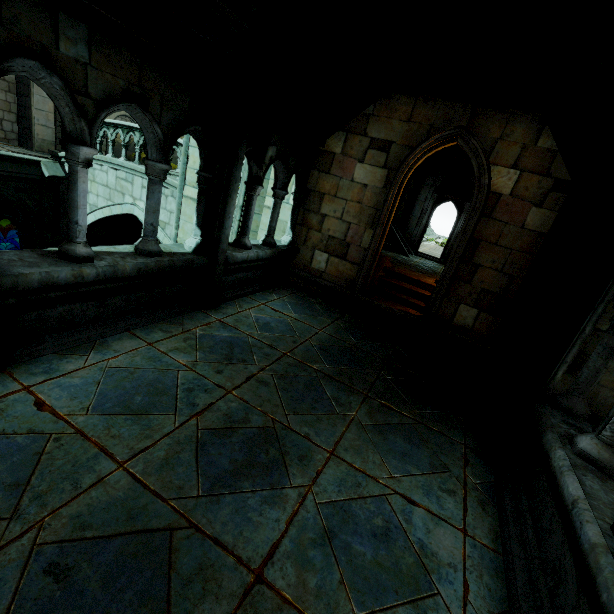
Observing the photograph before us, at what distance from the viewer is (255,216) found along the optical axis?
28.4 feet

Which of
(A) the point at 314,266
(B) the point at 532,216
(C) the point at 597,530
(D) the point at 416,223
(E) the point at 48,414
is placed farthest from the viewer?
(D) the point at 416,223

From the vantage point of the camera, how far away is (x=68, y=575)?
1.90 metres

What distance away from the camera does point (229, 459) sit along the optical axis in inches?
116

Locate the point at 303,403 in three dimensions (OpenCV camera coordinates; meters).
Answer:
(-0.04, 1.21, 4.00)

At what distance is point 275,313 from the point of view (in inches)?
251

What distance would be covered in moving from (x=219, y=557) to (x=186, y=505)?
0.46 m

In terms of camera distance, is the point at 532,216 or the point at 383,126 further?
the point at 383,126

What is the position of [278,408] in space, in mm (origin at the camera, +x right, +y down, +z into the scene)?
(-336, 1202, 3785)

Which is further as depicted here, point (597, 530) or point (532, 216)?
point (532, 216)

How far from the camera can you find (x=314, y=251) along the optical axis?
825 cm

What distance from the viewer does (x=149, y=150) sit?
4.07 meters

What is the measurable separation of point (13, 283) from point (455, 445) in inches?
203

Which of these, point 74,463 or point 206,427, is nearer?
point 74,463

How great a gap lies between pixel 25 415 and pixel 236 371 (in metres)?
2.10

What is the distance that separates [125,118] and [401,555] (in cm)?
3941

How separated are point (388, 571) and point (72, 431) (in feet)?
9.31

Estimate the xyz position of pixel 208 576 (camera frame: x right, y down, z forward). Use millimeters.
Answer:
(-643, 1760, 2081)

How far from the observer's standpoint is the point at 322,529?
2.57 m

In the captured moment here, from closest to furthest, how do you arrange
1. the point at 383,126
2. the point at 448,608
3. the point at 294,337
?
the point at 448,608 → the point at 294,337 → the point at 383,126

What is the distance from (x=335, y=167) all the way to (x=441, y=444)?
6.25m

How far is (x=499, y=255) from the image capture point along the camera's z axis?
21.3 feet

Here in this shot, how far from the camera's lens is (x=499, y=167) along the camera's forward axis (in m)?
6.20
